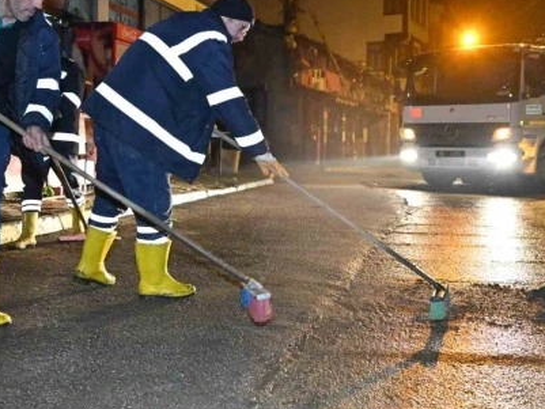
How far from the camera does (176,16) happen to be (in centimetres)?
428

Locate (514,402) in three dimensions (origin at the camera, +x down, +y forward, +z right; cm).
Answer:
(76, 284, 93)

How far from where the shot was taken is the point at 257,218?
897 cm

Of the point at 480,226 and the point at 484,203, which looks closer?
the point at 480,226

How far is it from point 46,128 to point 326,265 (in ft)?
8.61

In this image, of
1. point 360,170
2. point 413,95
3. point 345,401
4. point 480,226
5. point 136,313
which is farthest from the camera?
point 360,170

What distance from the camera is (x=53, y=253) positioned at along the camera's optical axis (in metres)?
6.08

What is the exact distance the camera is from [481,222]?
904 cm

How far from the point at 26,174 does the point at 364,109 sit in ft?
105

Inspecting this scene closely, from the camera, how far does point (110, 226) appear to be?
473 centimetres

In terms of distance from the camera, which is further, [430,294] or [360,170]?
[360,170]

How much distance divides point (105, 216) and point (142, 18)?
10962mm

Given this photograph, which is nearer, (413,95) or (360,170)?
(413,95)

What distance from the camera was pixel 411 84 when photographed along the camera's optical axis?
592 inches

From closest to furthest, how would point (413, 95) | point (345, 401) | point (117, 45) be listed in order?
1. point (345, 401)
2. point (117, 45)
3. point (413, 95)

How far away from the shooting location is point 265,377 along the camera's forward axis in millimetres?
3059

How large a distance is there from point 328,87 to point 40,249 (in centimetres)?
2479

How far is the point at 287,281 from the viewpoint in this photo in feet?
16.7

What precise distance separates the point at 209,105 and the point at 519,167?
421 inches

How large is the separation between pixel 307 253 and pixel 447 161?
8784 mm

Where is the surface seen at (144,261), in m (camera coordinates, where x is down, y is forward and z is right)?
(0.34, 4.45, -0.78)

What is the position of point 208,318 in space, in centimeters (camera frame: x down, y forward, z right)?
(62, 401, -35)

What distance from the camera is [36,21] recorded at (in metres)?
3.87
